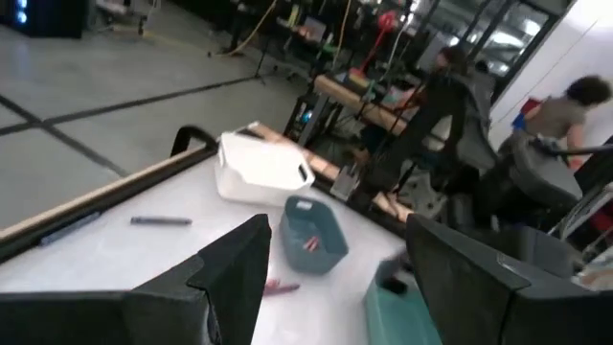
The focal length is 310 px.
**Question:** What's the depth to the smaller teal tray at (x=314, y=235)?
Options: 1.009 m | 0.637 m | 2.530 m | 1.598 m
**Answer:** 0.637 m

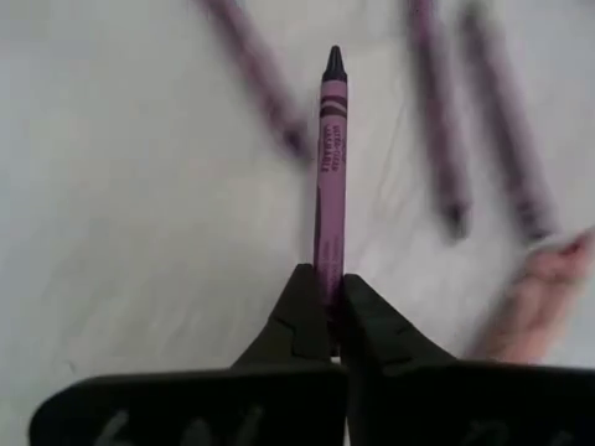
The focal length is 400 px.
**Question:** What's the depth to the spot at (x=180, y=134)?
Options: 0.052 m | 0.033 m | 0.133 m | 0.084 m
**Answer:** 0.133 m

